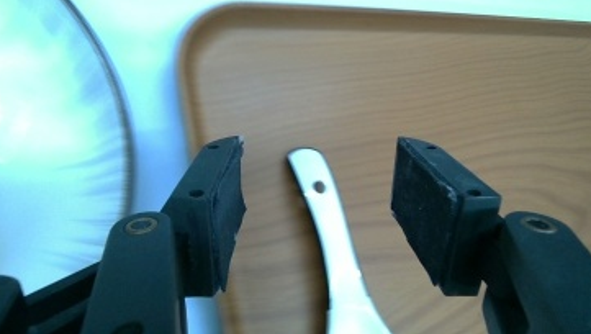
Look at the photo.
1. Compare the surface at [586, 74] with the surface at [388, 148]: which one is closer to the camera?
The surface at [388, 148].
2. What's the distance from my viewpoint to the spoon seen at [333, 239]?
~15.4 cm.
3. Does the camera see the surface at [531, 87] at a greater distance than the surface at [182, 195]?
Yes.
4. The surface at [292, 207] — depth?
~15.3 cm.
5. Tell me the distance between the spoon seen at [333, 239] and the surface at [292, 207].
~2.3 cm.
